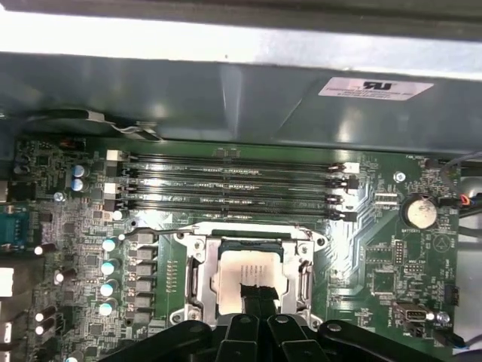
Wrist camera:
Does the round coin battery surpass 1 centimetre in width?
Yes
How much distance separates the camera from the round coin battery? Tell me briefly.
Roughly 20.0 centimetres.
How far is the cpu from me, looking through this camera? Tell me briefly.
It's roughly 19.5 centimetres from the lens.
